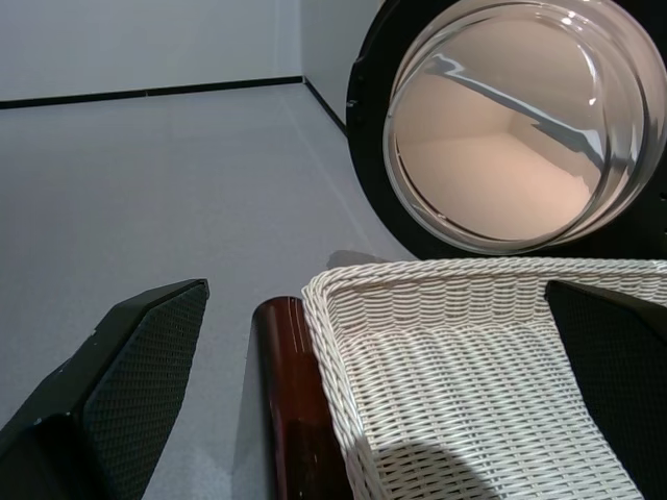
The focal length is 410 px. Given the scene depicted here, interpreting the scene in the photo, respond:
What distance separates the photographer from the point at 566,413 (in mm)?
328

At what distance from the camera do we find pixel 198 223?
3.436 ft

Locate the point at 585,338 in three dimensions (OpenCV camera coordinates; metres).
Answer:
(0.056, 0.018, 0.090)

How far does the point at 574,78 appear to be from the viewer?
37.7 centimetres

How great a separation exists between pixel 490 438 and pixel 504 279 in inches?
5.54

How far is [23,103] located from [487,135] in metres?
1.854

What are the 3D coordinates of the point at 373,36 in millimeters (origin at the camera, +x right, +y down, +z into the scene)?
(49, -271, 502)

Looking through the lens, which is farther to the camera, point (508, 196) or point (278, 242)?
point (278, 242)

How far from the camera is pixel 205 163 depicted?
1.286 meters

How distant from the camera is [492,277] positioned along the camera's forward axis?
1.211 ft

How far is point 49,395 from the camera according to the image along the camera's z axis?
2.44 inches

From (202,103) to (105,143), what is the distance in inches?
17.67

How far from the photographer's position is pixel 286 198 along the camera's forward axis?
45.31 inches

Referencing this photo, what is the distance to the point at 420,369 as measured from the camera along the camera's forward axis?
0.338m

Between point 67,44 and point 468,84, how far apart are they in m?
1.736

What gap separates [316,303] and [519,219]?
301mm

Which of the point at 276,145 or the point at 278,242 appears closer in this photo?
the point at 278,242

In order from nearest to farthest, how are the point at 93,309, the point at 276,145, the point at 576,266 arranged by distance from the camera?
1. the point at 576,266
2. the point at 93,309
3. the point at 276,145

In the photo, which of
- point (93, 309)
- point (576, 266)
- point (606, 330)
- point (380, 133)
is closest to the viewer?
point (606, 330)

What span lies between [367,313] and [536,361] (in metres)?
0.159

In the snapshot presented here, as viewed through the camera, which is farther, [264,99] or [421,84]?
[264,99]

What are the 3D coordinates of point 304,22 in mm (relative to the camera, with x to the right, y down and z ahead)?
(-119, -961, 1665)

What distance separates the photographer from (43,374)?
0.701 meters
